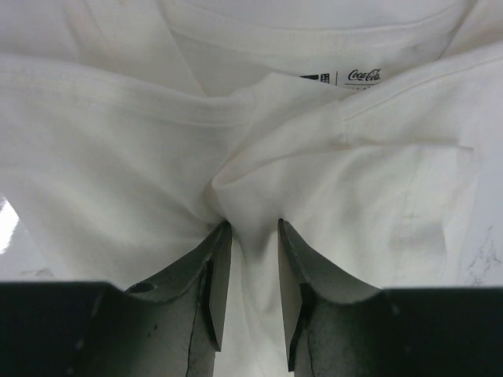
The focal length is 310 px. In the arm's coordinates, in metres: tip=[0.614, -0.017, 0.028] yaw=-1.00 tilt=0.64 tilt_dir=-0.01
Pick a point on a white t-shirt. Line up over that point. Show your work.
White t-shirt: at (126, 157)
Spot straight below the gripper: (252, 228)
Gap right in the image ≈ -0.051 m
Gap up in the image ≈ 0.039 m
Image right, in the arm's axes = (cos(yaw), sin(yaw)) = (cos(-1.00), sin(-1.00)) = (0.540, -0.841)
Image up, in the arm's axes = (-sin(yaw), cos(yaw)) = (0.841, 0.540)
Move = gap right · image right + gap up · image up = -0.051 · (0.540, -0.841) + 0.039 · (0.841, 0.540) = (0.005, 0.064) m
Goal = tip + move = (0.614, -0.017) + (0.005, 0.064) = (0.619, 0.047) m
Distance to move = √(0.005² + 0.064²) = 0.064 m
Lined up already (within 0.02 m)? 0.064 ≥ 0.02, so no
